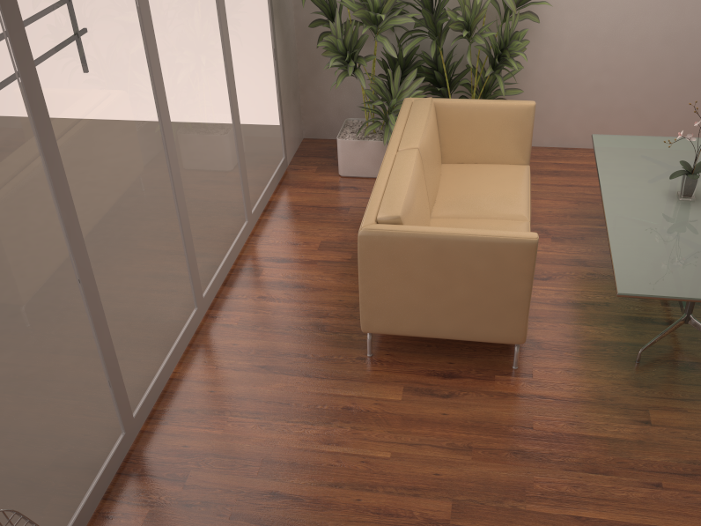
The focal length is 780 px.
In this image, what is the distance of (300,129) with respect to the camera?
6650mm

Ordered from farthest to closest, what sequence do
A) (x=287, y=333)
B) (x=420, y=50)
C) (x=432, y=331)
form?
(x=420, y=50) → (x=287, y=333) → (x=432, y=331)

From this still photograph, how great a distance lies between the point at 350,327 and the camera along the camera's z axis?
446 centimetres

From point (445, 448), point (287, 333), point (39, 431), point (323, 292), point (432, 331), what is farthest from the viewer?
point (323, 292)

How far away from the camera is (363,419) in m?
3.82

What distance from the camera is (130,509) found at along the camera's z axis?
11.1ft

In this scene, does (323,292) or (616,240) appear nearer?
(616,240)

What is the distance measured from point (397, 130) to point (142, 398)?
2.21m

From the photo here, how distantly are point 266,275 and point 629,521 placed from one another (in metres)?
2.64

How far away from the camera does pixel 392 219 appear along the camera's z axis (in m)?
3.85

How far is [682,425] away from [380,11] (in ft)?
10.5

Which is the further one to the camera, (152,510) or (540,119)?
(540,119)

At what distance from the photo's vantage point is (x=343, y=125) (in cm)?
620

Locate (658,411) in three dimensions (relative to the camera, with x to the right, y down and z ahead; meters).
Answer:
(1.51, 0.73, 3.79)

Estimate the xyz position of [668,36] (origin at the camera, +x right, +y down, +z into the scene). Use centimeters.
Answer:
(232, -164, 581)

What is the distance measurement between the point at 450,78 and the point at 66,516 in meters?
4.14

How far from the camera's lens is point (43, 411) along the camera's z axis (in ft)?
9.66

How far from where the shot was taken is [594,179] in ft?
19.3

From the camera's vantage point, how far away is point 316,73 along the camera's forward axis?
21.1ft

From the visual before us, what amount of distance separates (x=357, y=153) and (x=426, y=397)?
2566mm

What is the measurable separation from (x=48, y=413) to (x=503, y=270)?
214cm

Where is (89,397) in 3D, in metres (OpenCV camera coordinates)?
(-1.12, 0.58, 3.29)

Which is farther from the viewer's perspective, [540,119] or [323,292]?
[540,119]
